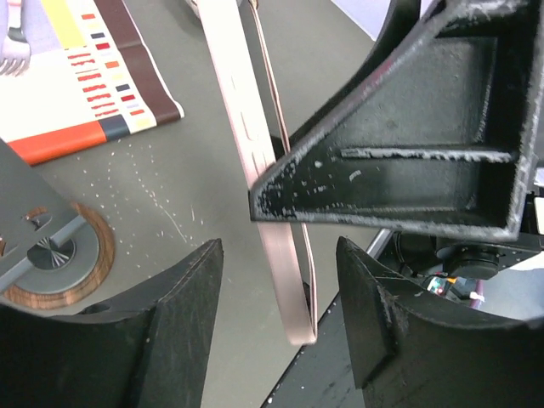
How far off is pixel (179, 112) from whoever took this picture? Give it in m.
0.351
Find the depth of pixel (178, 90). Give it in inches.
14.7
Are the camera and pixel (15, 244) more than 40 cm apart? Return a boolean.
False
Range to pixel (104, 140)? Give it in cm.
32.2
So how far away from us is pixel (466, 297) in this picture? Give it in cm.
40.3
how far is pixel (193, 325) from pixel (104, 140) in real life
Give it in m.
0.281
